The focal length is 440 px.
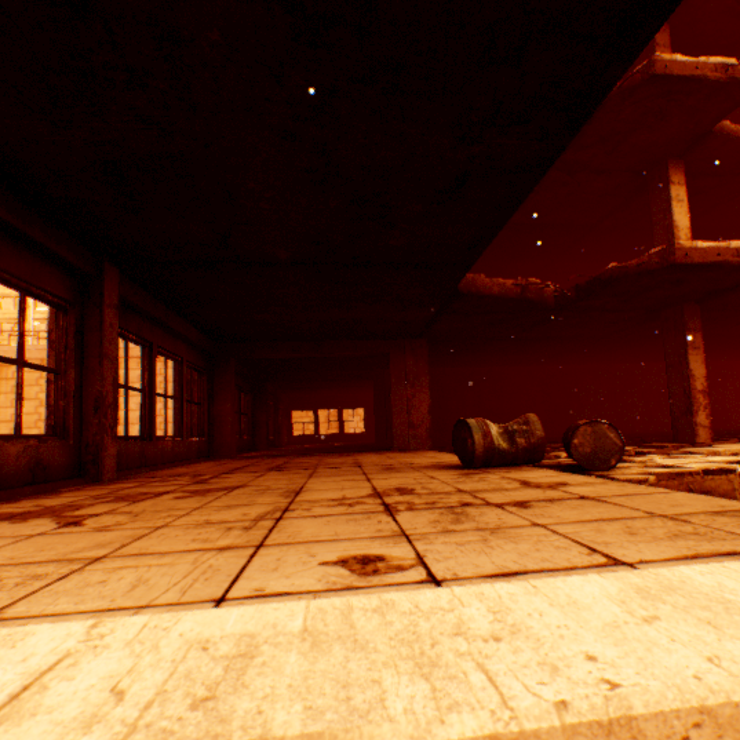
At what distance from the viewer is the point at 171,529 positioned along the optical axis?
6.79 ft

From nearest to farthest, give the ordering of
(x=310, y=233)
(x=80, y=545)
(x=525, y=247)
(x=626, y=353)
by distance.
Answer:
(x=80, y=545) → (x=310, y=233) → (x=525, y=247) → (x=626, y=353)

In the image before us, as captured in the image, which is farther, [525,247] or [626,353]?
[626,353]

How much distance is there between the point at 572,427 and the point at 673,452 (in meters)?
2.43

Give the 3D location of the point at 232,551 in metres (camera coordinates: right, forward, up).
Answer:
(-0.49, 1.59, -0.66)

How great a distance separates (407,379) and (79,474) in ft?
22.9

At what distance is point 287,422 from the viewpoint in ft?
82.0

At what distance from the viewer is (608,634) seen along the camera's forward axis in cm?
66

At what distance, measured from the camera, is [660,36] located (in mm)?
9245

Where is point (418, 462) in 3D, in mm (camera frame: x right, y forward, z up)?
(655, 5764, -1237)

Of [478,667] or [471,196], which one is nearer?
[478,667]

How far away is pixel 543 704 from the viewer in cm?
50

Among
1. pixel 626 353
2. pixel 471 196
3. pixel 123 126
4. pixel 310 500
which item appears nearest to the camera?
pixel 310 500

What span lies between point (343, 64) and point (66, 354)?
14.0 feet

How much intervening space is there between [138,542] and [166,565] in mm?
478

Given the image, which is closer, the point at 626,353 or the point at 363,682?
the point at 363,682

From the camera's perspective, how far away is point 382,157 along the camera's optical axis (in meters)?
3.72

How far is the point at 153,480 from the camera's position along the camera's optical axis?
4.97 metres

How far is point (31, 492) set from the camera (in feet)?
13.5

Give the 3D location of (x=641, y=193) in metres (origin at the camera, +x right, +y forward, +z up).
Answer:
(6.30, 10.06, 4.06)

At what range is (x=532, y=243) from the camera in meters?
12.6

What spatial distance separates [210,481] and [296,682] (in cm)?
419

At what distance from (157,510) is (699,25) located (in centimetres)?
1327
